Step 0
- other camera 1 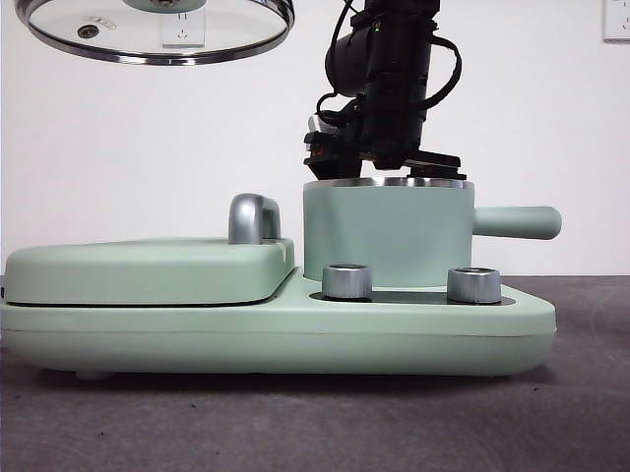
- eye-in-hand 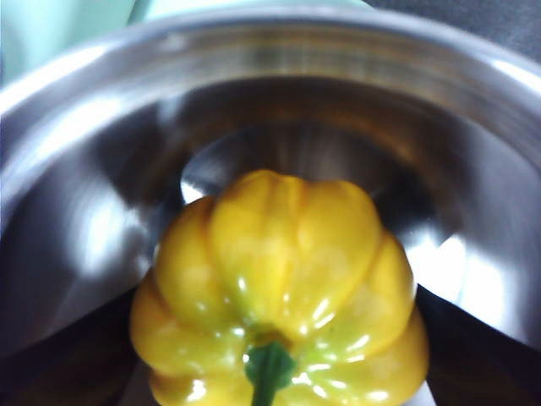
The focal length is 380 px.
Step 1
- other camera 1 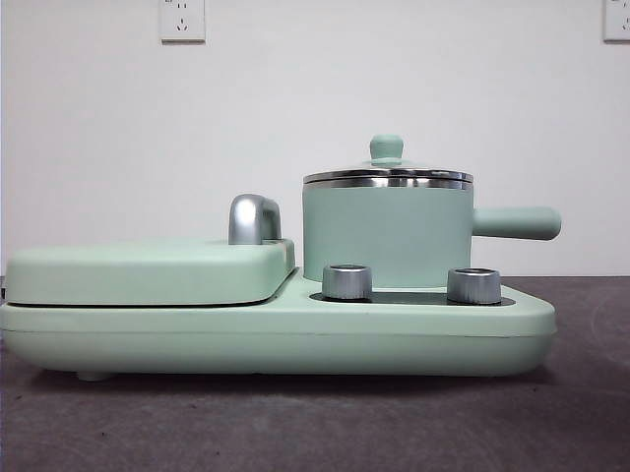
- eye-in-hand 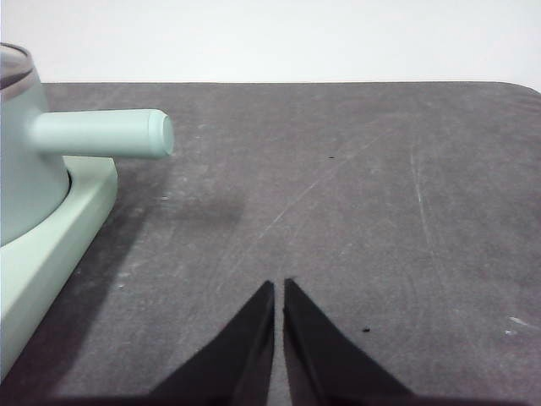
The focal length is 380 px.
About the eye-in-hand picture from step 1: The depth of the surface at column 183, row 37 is 64.4 centimeters.
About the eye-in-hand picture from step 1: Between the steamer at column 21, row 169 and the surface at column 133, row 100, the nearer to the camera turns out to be the steamer at column 21, row 169.
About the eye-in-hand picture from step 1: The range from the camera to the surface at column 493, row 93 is 65.2 centimeters.
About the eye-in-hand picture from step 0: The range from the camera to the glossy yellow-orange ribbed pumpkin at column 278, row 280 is 8.2 centimeters.
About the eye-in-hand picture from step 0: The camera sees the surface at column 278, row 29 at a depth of 8.1 centimeters.
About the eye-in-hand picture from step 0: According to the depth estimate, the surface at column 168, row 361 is 8.6 centimeters from the camera.
